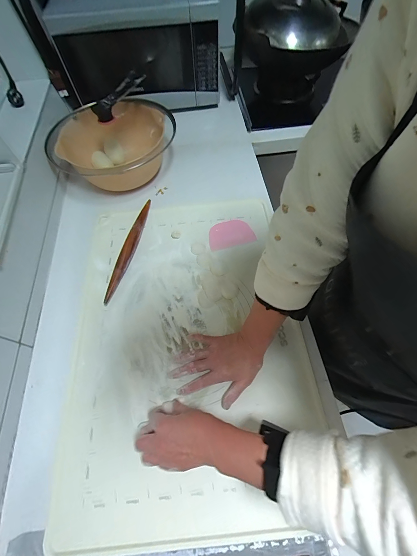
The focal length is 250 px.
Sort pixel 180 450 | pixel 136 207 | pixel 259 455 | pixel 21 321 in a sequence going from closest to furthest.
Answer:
pixel 259 455 → pixel 180 450 → pixel 21 321 → pixel 136 207

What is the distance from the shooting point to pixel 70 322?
1.603 ft

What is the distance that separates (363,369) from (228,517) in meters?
0.301

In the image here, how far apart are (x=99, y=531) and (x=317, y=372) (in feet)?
1.381

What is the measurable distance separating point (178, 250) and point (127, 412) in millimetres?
347

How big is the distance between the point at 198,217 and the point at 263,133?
38.6cm

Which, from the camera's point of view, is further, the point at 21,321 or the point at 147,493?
the point at 21,321

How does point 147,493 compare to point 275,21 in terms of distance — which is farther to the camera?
point 275,21

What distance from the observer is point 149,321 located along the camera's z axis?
0.508m

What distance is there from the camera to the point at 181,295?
1.745 feet

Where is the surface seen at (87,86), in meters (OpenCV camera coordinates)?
(-0.422, -0.666, 0.857)

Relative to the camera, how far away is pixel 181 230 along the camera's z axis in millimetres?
609

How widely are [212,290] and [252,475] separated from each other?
1.063 ft

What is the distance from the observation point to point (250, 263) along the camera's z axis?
55.5 centimetres

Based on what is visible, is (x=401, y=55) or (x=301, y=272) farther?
(x=301, y=272)

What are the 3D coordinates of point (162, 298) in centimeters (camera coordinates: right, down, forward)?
(-9.9, 4.5, 52.9)

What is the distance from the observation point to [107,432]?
0.420 m

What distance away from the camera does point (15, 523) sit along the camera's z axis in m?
0.367

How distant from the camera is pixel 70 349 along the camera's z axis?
478mm

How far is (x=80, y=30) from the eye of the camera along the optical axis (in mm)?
599

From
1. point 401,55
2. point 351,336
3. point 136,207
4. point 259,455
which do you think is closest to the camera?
point 401,55

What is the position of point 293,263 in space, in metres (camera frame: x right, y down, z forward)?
(0.110, -0.019, 0.318)

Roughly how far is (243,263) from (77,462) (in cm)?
47.1
